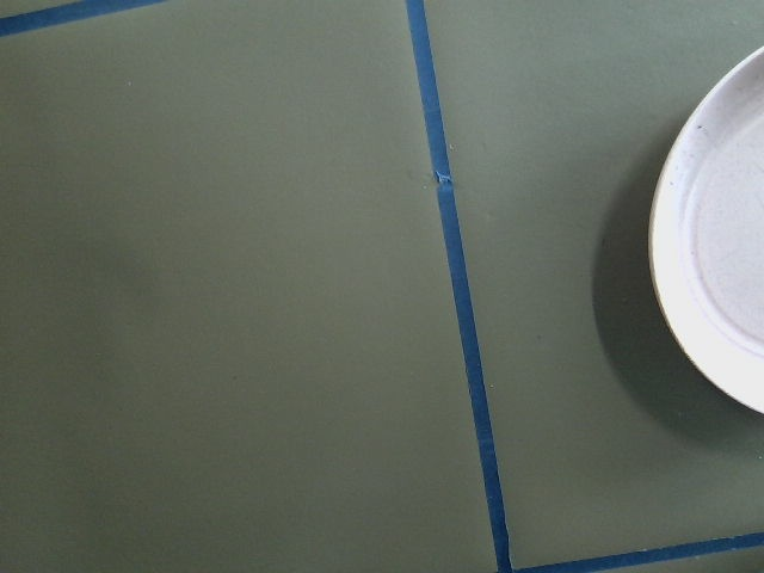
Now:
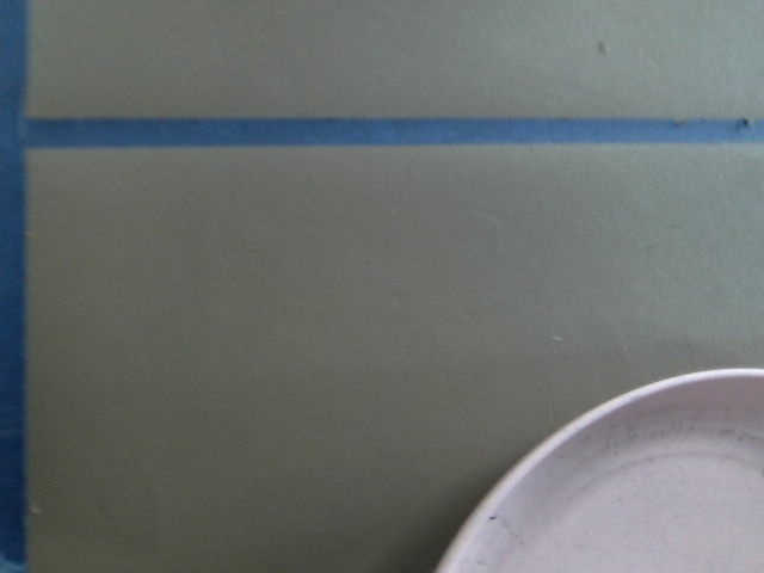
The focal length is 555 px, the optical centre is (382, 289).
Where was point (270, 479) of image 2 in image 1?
[567, 126]
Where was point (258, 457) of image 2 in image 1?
[560, 115]
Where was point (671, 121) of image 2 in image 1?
out of view
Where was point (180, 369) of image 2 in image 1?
[514, 71]
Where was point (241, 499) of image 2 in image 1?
[553, 138]
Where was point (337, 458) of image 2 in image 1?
[603, 112]
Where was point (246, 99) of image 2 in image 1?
out of view
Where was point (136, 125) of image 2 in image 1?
out of view
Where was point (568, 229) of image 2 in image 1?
out of view
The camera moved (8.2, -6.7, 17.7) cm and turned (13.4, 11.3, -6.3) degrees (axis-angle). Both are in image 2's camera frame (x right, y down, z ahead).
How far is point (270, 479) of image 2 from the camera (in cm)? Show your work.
Same point in image 1: (567, 126)
Lens distortion: small
Corrected for the turn = (567, 126) rotated by (-13.4, -11.3, 6.3) degrees = (455, 278)
Parallax in y = 278 - 479 = -201 px
Pixels from centre = 278 - 289 = -11 px
Depth = (focal length · move down - pixels from centre · move ahead) / parallax = (555 · (-6.7) - (-11) · 17.7) / (-201) = (-3718.5 - (-194.7)) / (-201) = -3523.8 / (-201) = 17.5 cm
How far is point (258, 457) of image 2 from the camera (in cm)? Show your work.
Same point in image 1: (560, 115)
Lens distortion: small
Corrected for the turn = (560, 115) rotated by (-13.4, -11.3, 6.3) degrees = (450, 267)
Parallax in x = 450 - 258 = 192 px
Pixels from centre = 450 - 382 = 68 px
Depth = (focal length · move right - pixels from centre · move ahead) / parallax = (555 · 8.2 - 68 · 17.7) / 192 = (4551 - 1203.6) / 192 = 3347.4 / 192 = 17.4 cm
